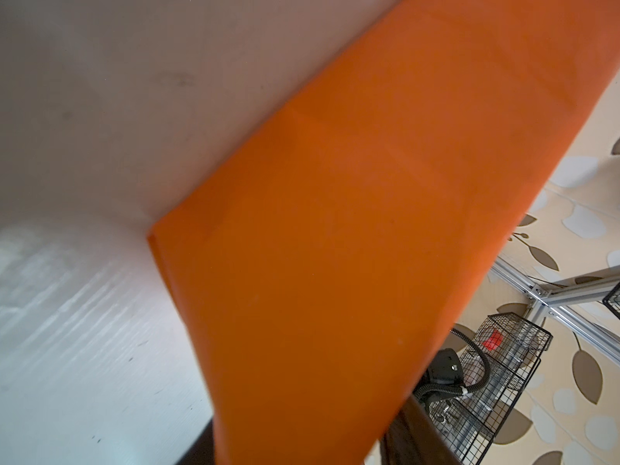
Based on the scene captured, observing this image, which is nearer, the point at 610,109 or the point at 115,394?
the point at 115,394

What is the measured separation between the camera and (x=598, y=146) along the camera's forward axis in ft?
1.219

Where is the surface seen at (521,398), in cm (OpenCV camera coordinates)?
(55.4, 40.3, 64.4)

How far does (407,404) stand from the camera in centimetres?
7.2

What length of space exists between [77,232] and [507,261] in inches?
36.10

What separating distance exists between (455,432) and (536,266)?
441mm

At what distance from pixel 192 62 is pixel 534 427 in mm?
957

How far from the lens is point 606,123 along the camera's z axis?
1.134ft

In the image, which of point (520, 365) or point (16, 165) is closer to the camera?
point (16, 165)

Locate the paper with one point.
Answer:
(352, 241)

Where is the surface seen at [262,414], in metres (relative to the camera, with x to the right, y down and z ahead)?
(-0.011, 0.041, 0.064)

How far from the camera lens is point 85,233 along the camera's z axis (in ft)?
0.224

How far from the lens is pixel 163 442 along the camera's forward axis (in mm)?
211

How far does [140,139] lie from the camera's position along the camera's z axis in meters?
0.064

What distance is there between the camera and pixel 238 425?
0.068 meters

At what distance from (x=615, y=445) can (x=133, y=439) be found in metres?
1.023

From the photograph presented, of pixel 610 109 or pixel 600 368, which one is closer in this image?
pixel 610 109

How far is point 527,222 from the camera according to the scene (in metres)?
0.574
